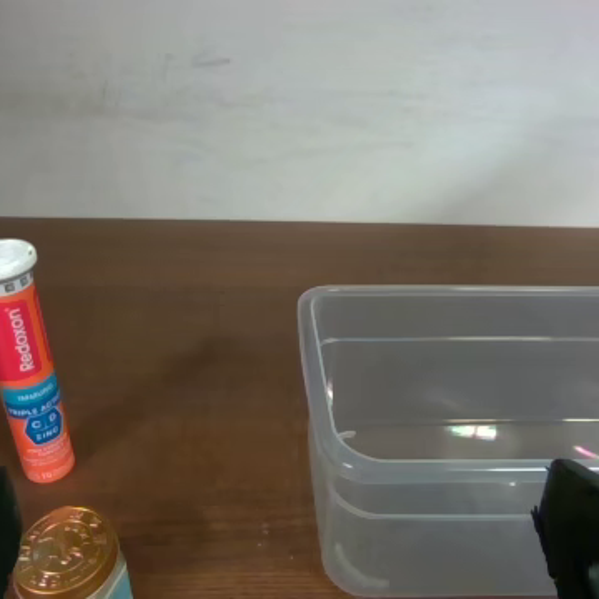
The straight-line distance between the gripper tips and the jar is 15.5 cm.
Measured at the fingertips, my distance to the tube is 21.0 cm.
